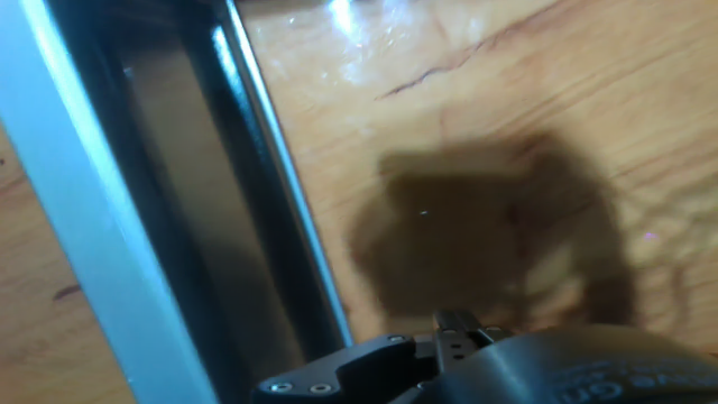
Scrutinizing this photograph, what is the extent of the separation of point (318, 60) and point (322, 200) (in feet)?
0.386

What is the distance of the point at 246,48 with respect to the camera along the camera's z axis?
0.403m

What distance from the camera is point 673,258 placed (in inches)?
18.00

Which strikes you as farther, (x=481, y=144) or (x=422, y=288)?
(x=422, y=288)

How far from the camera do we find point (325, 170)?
435 mm

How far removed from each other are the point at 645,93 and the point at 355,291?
29.8 cm

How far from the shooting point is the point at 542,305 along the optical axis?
470 mm

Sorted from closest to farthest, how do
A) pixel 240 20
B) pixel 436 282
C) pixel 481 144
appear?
pixel 240 20, pixel 481 144, pixel 436 282

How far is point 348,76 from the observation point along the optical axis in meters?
0.414

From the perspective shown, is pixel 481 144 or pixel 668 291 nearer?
pixel 481 144

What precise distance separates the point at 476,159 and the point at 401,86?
8.9cm

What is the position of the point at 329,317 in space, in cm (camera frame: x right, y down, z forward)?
(-3.4, 10.5, 47.3)

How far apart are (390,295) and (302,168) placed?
0.143 metres

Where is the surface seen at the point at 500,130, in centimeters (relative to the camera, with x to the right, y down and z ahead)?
(11.3, -6.2, 42.6)

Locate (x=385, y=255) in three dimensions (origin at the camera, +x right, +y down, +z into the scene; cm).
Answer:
(1.7, 4.6, 45.7)

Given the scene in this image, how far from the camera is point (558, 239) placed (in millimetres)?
453

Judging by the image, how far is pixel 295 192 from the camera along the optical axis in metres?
0.437

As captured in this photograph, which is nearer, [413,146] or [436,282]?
[413,146]

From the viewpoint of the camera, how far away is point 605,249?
455 mm

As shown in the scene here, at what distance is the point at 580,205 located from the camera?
444mm

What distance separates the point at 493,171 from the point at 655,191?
0.467ft

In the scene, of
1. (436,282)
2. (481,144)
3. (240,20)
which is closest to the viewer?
(240,20)

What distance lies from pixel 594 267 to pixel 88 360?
48.1cm
